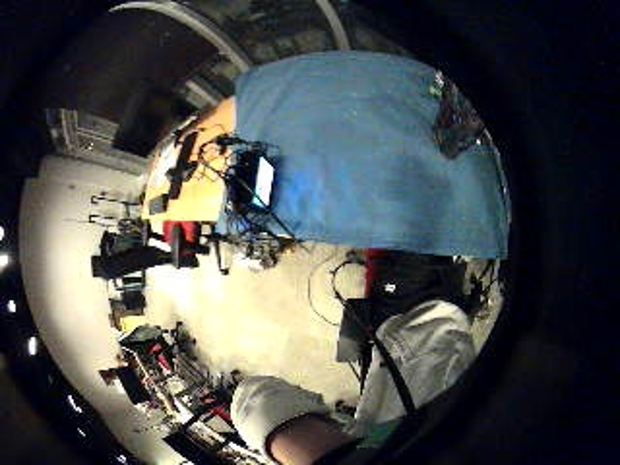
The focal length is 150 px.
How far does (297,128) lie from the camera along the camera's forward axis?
0.34 m

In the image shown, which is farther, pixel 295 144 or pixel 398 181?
pixel 295 144

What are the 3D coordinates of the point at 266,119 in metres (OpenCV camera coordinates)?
(0.003, -0.363, 0.388)

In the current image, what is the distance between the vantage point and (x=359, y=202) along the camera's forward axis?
27.7cm

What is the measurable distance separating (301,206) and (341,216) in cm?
9.3

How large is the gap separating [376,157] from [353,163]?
0.06 metres

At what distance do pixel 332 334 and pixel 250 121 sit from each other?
1.51 metres

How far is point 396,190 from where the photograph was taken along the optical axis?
0.24 meters

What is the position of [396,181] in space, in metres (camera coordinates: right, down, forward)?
(0.272, -0.117, 0.237)

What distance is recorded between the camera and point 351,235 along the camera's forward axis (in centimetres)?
28.3

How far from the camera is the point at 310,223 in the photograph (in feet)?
1.07

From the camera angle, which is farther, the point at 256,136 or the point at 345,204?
the point at 256,136

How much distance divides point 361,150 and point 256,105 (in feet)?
1.24

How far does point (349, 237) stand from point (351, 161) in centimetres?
16.8

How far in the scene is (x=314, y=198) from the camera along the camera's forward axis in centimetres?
32.3

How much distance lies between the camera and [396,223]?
240 mm

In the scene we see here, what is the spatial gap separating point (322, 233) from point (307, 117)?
31.6 cm

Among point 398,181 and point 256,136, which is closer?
point 398,181

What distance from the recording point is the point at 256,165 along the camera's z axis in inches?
11.70

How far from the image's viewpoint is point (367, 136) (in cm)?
26.0

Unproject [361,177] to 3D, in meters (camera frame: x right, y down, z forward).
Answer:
(0.204, -0.128, 0.274)
